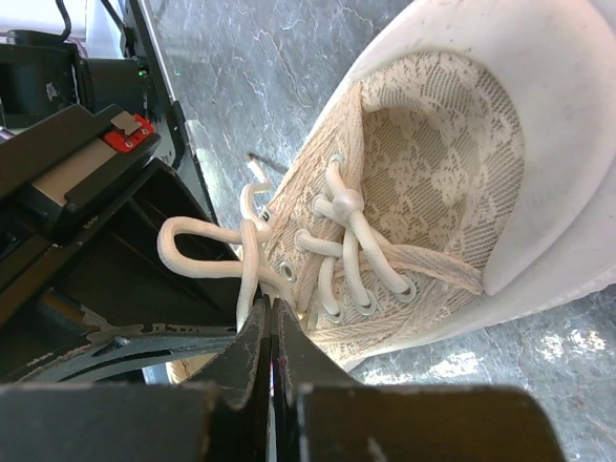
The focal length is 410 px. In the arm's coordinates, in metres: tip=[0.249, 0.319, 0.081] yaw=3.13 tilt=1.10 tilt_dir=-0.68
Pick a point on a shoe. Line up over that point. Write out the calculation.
Shoe: pixel (442, 207)
Spot straight below the gripper: (273, 310)
Gap right in the image ≈ 0.040 m
Gap up in the image ≈ 0.039 m
Image right, in the arm's axes = (cos(yaw), sin(yaw)) = (cos(3.13), sin(3.13)) = (-1.000, 0.012)
Image up, in the arm's axes = (-sin(yaw), cos(yaw)) = (-0.012, -1.000)
Move = gap right × image right + gap up × image up = 0.040 × (-1.000, 0.012) + 0.039 × (-0.012, -1.000) = (-0.040, -0.039) m
New position = tip + move = (0.249, 0.319) + (-0.040, -0.039) = (0.209, 0.280) m
Length of the move = √((-0.040)² + (-0.039)²) = 0.056 m
Lined up already (within 0.02 m)? 0.056 ≥ 0.02, so no
